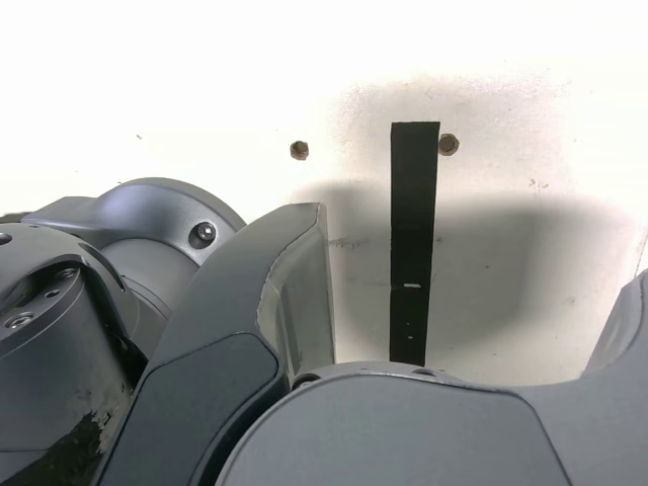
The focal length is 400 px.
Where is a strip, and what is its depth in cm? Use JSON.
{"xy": [415, 141], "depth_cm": 16.9}
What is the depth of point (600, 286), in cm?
18.7
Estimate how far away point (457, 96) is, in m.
0.158
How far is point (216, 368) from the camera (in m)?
0.070
